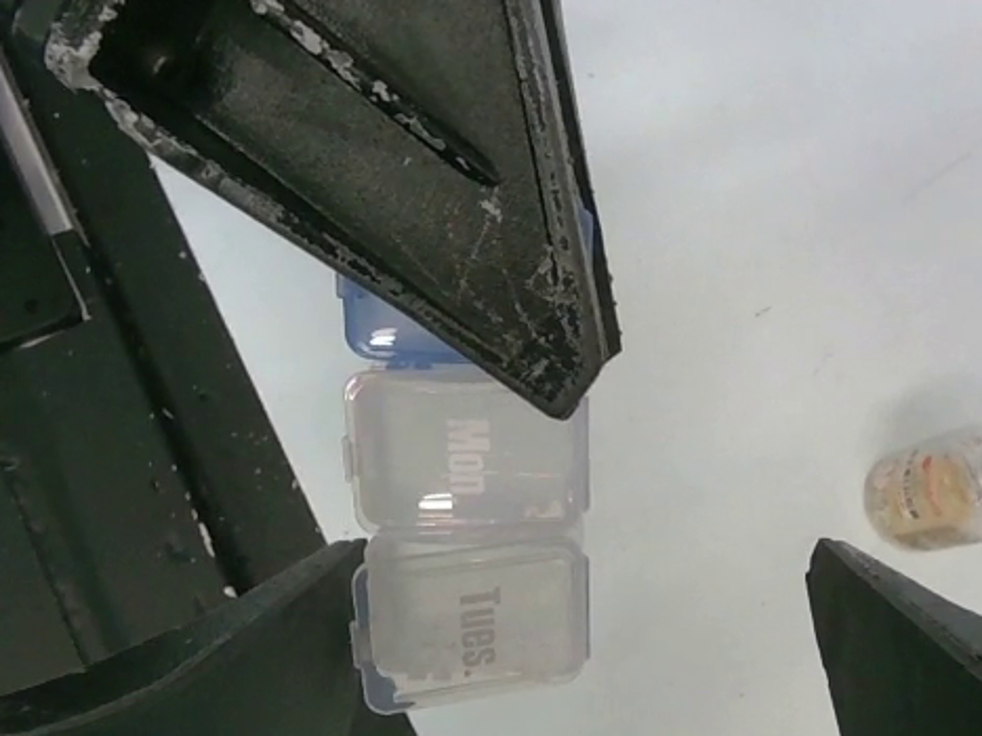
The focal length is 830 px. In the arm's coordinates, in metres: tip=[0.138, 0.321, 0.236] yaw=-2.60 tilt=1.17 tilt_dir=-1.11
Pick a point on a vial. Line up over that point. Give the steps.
Vial: pixel (976, 484)
Where the gripper would land: (585, 560)
Error right in the image ≈ 0.181 m
Error up in the image ≈ 0.057 m
Image right, in the arm's axes = (cos(yaw), sin(yaw)) = (cos(-2.60), sin(-2.60)) = (-0.857, -0.516)
Image up, in the arm's axes = (-sin(yaw), cos(yaw)) = (0.516, -0.857)
Move = error right × image right + error up × image up = 0.181 × (-0.857, -0.516) + 0.057 × (0.516, -0.857) = (-0.126, -0.142) m
Goal = tip + move = (0.138, 0.321) + (-0.126, -0.142) = (0.012, 0.179) m
Length of the move = √((-0.126)² + (-0.142)²) = 0.190 m
Lined up to begin with (within 0.02 m)? 0.190 ≥ 0.02, so no
